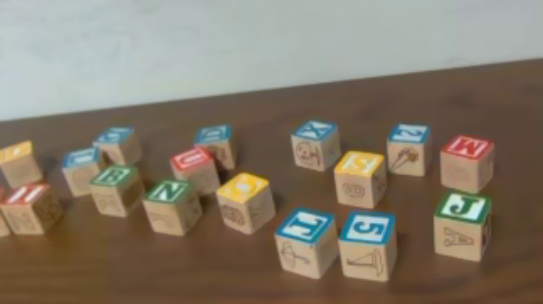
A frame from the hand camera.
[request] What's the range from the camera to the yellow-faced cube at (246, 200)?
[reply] About 39 centimeters.
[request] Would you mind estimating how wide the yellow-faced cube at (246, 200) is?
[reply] About 4 centimeters.
